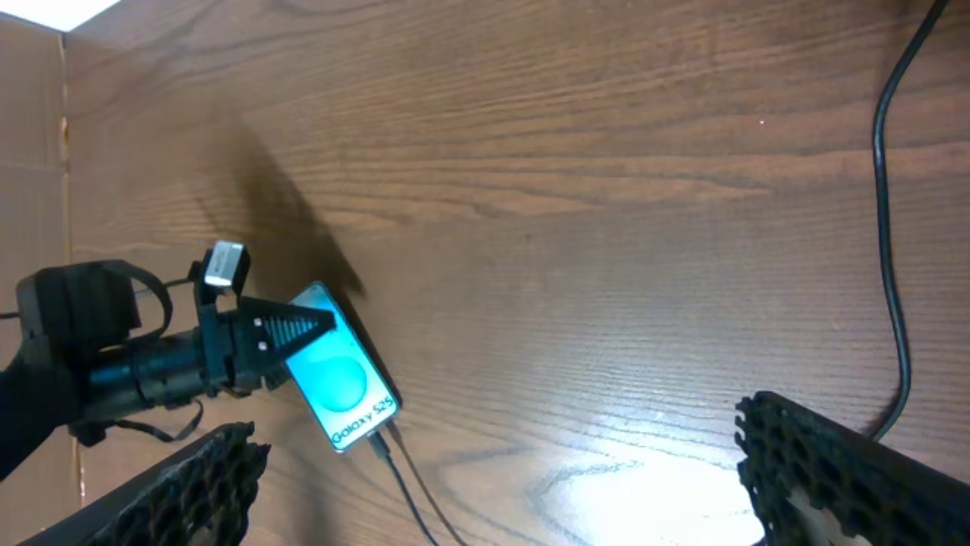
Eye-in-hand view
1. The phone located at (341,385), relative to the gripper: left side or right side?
Left.
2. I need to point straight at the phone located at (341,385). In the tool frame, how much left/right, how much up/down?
Left by 126 millimeters and down by 204 millimeters.
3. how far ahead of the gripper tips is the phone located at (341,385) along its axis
283 millimeters.
